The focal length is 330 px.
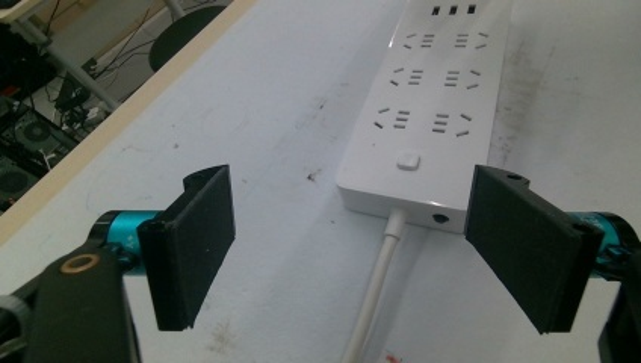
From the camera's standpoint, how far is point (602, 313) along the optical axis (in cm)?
15.8

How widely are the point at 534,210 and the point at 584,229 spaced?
0.011m

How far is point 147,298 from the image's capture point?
0.235 meters

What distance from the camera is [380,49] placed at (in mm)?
317

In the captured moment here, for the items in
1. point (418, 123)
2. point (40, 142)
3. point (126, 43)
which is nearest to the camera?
point (418, 123)

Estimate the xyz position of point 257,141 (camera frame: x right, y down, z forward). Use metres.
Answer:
(-0.056, -0.036, 0.293)

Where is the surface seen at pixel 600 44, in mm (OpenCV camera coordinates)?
(213, -104, 247)

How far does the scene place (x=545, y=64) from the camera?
9.92 inches

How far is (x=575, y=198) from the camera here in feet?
0.626

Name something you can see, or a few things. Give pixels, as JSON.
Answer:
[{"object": "white cable", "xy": [375, 291]}]

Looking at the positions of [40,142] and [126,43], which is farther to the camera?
[126,43]

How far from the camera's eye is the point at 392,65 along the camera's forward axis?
254 mm

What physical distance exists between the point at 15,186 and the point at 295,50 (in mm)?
1292

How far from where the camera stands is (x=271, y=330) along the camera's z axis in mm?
199

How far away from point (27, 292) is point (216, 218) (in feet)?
0.138

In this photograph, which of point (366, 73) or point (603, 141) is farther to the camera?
point (366, 73)

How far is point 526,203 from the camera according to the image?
8.0 centimetres

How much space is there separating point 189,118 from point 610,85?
35.7cm
